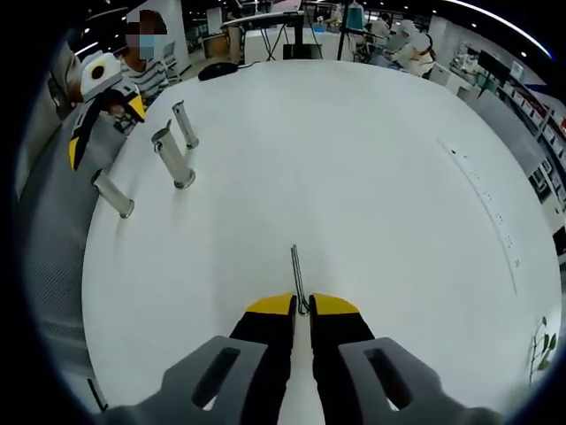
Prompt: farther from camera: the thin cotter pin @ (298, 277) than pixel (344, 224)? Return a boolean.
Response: false

